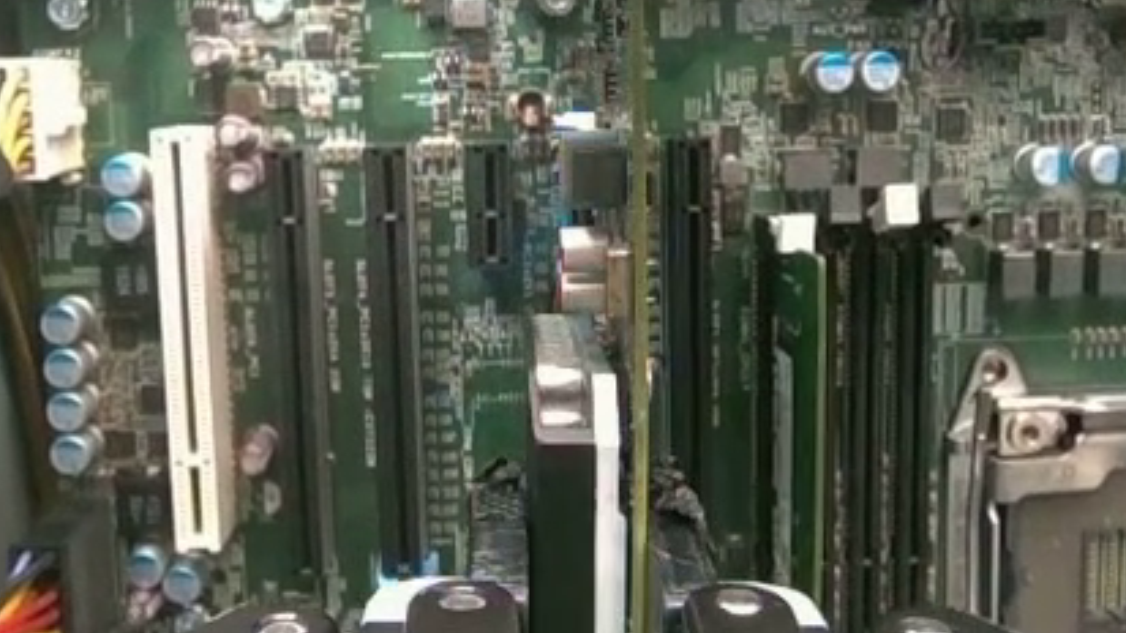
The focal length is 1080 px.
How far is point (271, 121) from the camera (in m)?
0.222
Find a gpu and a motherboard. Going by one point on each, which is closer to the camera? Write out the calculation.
Gpu: at (573, 459), depth ≈ 12.7 cm
Motherboard: at (966, 64), depth ≈ 22.5 cm
Compare the depths: 12.7 < 22.5
Closer: gpu
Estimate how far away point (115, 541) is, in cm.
22.4
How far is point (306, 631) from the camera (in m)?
0.099
